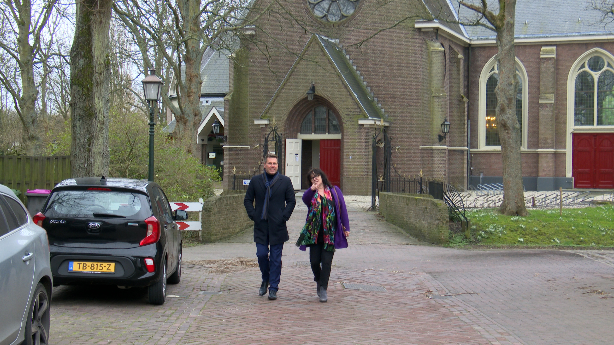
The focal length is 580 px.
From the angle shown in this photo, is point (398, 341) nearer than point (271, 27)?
Yes

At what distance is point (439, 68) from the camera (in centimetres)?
2805

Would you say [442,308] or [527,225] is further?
[527,225]

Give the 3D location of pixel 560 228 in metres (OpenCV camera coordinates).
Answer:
(6.62, 1.47, 15.23)

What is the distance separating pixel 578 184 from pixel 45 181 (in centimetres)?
2795

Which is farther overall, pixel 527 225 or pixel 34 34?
pixel 34 34

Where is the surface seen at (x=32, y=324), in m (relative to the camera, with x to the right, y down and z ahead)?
(-2.18, 1.21, 4.63)

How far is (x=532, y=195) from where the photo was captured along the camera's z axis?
25156 millimetres

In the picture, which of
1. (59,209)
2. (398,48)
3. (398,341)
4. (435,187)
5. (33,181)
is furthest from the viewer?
(398,48)

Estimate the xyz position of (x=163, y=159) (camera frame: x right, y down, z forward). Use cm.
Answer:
(-397, -36, 1616)

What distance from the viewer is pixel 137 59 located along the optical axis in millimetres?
25656

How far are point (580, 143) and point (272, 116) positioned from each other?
17.3m

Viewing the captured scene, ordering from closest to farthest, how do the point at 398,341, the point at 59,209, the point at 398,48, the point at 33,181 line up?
the point at 398,341 → the point at 59,209 → the point at 33,181 → the point at 398,48

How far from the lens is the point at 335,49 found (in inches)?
1115

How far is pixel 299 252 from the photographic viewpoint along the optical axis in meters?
12.3

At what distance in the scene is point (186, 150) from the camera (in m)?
19.0

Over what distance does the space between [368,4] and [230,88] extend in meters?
8.13

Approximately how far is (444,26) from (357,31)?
4.28 metres

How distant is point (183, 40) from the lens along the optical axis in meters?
17.7

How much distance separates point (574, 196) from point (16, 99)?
22.5 metres

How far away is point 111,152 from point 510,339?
1222 centimetres

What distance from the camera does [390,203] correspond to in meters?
17.8

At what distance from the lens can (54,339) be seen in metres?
5.41
